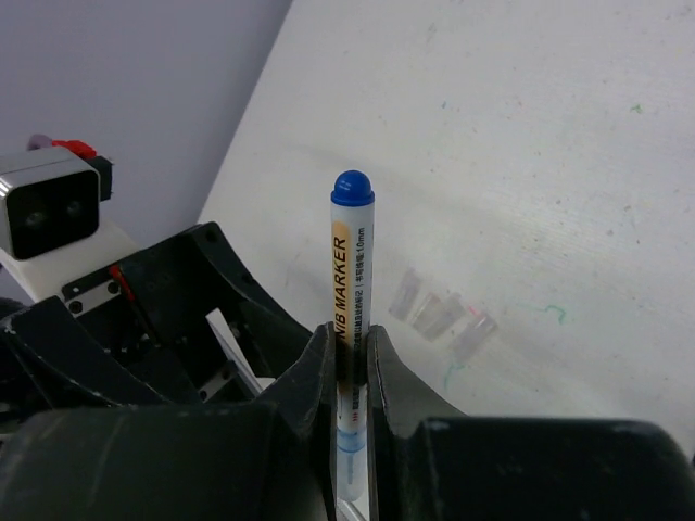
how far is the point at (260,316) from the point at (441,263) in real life 18.0 cm
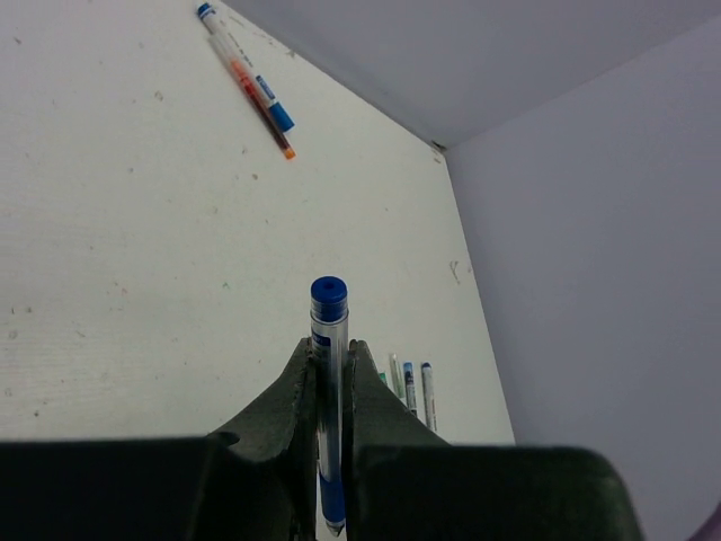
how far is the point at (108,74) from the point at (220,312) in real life 20.2 cm
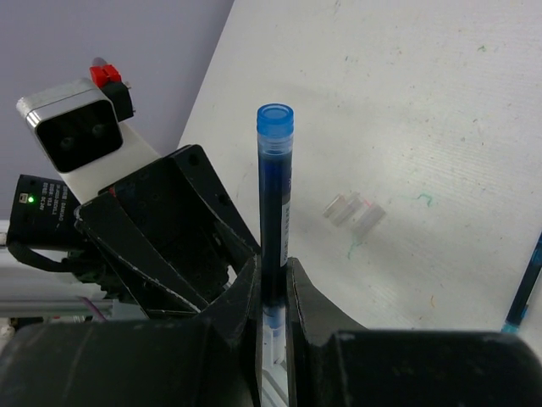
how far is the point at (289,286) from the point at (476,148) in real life 26.3 cm
